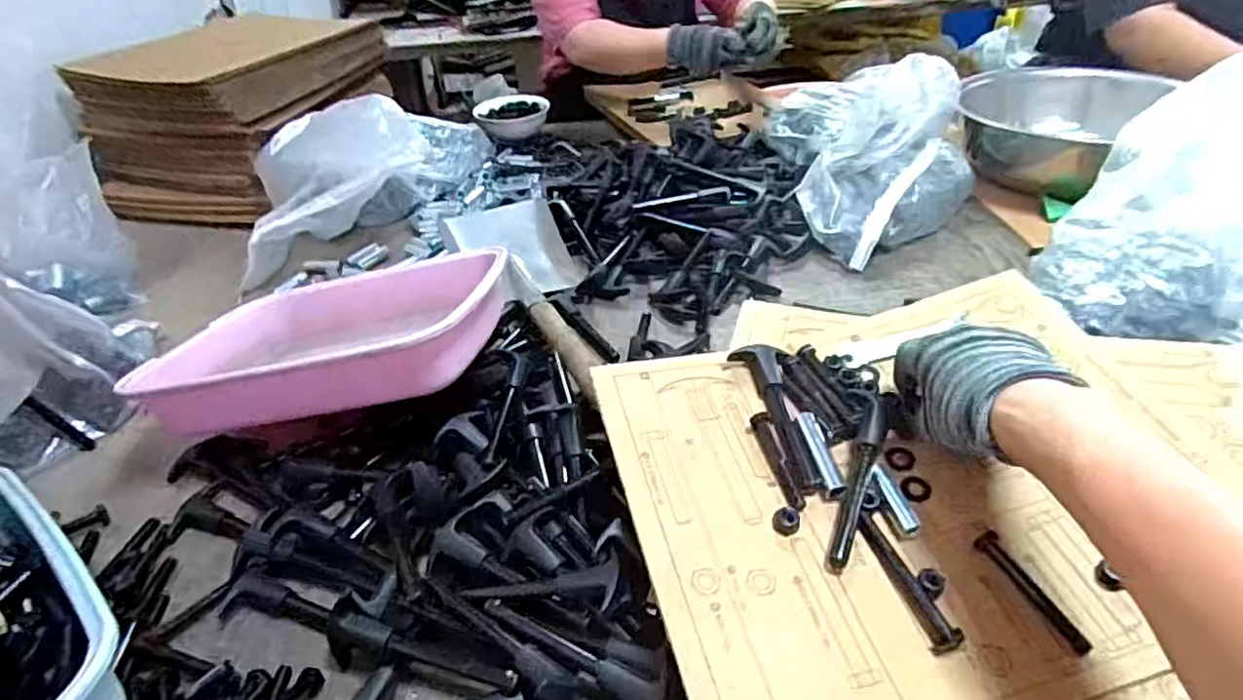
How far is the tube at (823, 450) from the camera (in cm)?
46.0
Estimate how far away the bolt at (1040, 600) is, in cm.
38.3
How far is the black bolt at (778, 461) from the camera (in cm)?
46.1
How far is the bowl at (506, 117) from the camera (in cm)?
125.5
